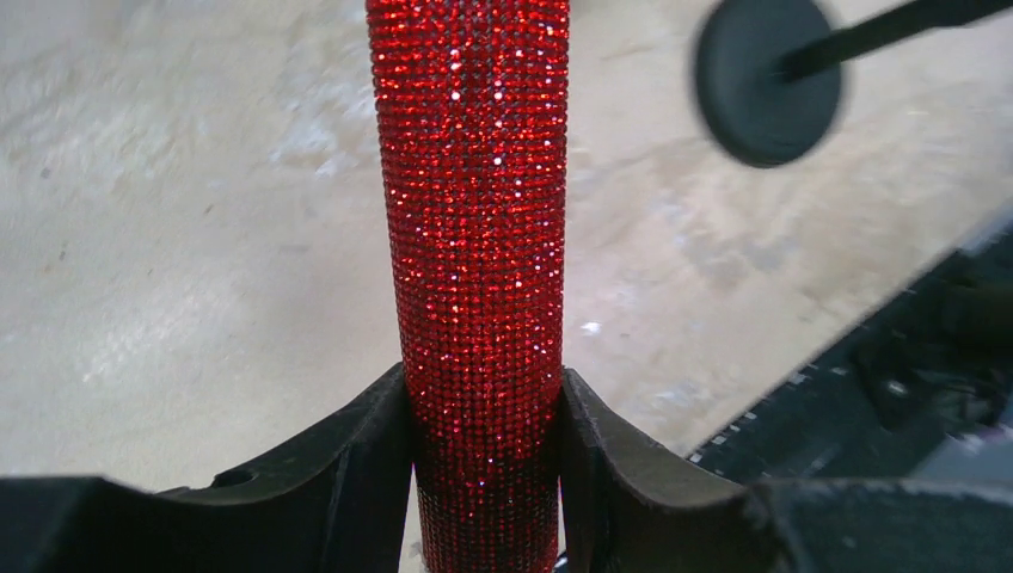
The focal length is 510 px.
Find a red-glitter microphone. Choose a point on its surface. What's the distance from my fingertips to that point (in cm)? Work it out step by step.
Where the fingertips would meet: at (486, 375), depth: about 14.8 cm
Red-glitter microphone: at (470, 56), depth: about 8.8 cm
Ahead = object depth - fingertip depth = 8.8 - 14.8 = -6.0 cm
Right of the fingertips: about 0.0 cm
Down from the fingertips: about -6.5 cm
Total distance = sqrt(ahead^2 + right^2 + down^2) = sqrt((-6.0)^2 + 0.0^2 + (-6.5)^2) = 8.8 cm
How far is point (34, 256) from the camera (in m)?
0.218
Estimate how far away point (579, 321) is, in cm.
29.7
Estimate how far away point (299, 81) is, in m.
0.244
